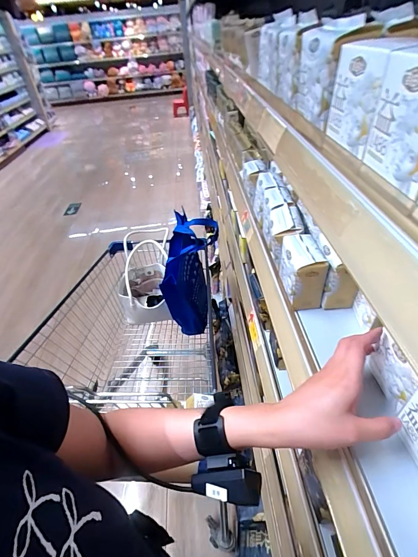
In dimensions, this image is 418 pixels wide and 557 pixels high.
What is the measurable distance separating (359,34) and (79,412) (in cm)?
45.6

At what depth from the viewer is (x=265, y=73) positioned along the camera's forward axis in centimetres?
49.7

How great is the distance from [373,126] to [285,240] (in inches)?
9.94

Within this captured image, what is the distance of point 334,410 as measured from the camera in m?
0.279

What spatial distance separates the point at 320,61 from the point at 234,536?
1274mm

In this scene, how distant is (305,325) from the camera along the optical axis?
18.57 inches

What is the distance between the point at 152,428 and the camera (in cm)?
34.4

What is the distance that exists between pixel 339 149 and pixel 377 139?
59 mm

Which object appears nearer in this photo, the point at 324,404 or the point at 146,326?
the point at 324,404

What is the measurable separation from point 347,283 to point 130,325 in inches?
40.67

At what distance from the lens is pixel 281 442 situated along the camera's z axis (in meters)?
0.287

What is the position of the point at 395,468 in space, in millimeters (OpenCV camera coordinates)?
(187, 190, 307)

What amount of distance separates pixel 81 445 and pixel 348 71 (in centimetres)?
43.4

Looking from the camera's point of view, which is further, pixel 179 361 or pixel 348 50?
pixel 179 361

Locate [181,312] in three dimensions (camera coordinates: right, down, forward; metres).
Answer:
(-0.100, 0.122, 1.109)

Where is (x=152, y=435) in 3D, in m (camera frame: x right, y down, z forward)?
(-0.063, 0.175, 0.341)

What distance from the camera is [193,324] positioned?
1167 mm

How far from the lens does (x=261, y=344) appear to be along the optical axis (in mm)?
731

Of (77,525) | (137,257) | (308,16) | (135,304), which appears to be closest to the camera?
(77,525)

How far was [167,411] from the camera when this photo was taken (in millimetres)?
356

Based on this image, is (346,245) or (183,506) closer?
(346,245)

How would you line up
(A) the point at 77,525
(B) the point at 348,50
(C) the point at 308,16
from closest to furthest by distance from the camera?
(A) the point at 77,525
(B) the point at 348,50
(C) the point at 308,16

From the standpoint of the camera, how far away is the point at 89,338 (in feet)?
3.440
